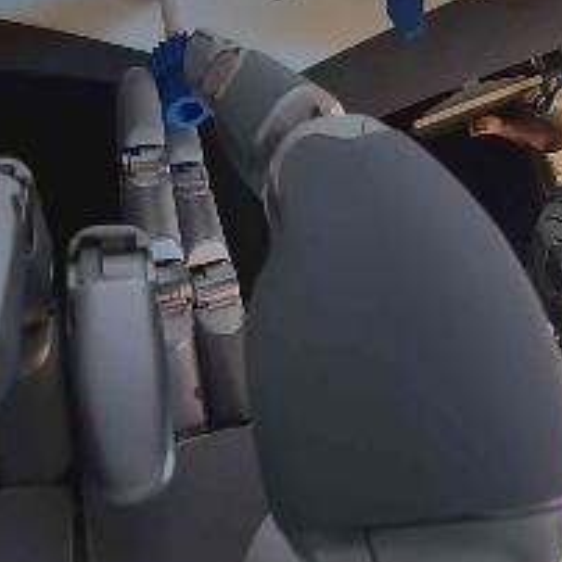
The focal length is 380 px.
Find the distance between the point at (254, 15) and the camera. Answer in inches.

6.1 in

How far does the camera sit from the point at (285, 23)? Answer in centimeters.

17.3 cm

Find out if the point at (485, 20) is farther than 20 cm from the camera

yes

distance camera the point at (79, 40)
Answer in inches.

4.8 in

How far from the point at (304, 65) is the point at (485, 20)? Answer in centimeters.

16.4 cm

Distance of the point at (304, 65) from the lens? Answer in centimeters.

24.3 cm

